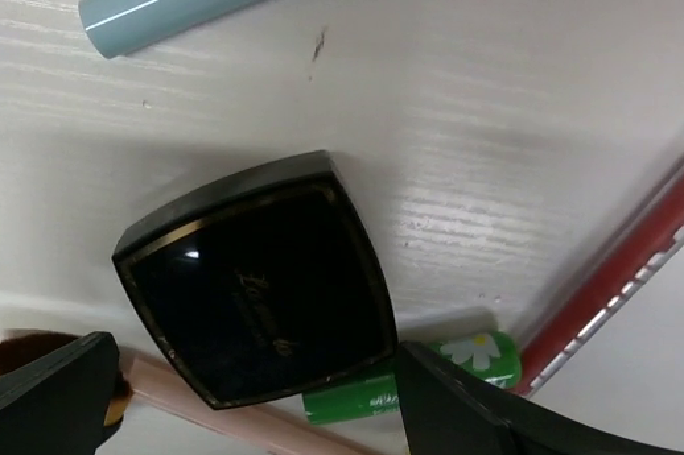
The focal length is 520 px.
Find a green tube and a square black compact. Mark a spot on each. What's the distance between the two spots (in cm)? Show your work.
Green tube: at (369, 396), depth ≈ 16.2 cm
Square black compact: at (260, 298), depth ≈ 13.8 cm
Offset in the image plane ≈ 4.5 cm
Depth offset = 16.2 - 13.8 = 2.4 cm
Total distance = √(offset in the image plane² + depth offset²) = √(4.5² + 2.4²) = 5.1 cm
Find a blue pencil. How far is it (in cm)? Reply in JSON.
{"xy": [201, 1], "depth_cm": 11.0}
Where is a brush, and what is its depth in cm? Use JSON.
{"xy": [273, 431], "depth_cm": 18.2}
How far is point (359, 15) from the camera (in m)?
0.12
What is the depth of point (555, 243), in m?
0.15
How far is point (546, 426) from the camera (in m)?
0.08
